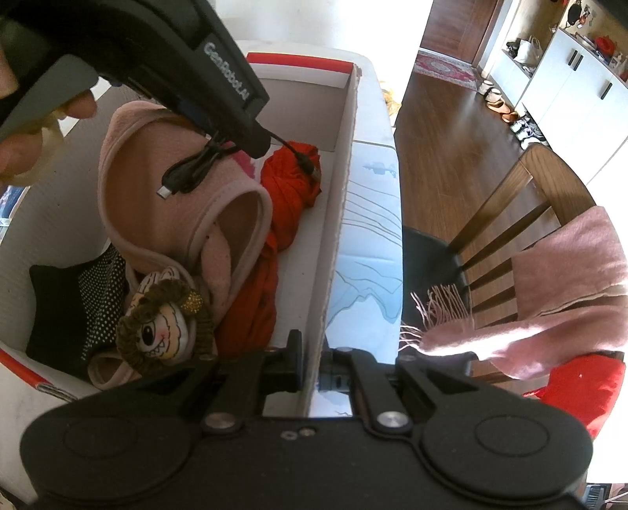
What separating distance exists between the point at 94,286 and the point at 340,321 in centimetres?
19.9

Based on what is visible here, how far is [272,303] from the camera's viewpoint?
192 millimetres

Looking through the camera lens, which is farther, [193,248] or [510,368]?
[510,368]

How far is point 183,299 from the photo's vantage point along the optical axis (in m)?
0.152

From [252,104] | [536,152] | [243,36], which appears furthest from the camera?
[243,36]

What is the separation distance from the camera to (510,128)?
1.616 metres

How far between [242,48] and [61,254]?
448mm

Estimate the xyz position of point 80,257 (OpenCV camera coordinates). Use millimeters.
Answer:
(-194, -10, 192)

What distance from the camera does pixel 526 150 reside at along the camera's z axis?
36.3 centimetres

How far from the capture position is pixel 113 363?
6.14 inches

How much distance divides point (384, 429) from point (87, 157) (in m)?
0.266

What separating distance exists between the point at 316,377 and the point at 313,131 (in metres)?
0.238

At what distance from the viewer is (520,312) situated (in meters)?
0.394

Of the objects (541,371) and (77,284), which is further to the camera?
(541,371)

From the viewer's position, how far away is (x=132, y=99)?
20.3 cm

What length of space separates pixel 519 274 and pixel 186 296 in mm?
496

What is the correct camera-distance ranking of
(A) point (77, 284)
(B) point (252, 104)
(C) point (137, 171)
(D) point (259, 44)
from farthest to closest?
(D) point (259, 44)
(A) point (77, 284)
(C) point (137, 171)
(B) point (252, 104)

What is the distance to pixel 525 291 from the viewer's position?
386 millimetres

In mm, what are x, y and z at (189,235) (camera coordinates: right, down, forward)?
(-66, -19, 152)

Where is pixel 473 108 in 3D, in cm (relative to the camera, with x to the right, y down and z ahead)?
(122.6, -120.2, 167.3)

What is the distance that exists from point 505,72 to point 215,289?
2.849 metres

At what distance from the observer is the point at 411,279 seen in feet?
1.886
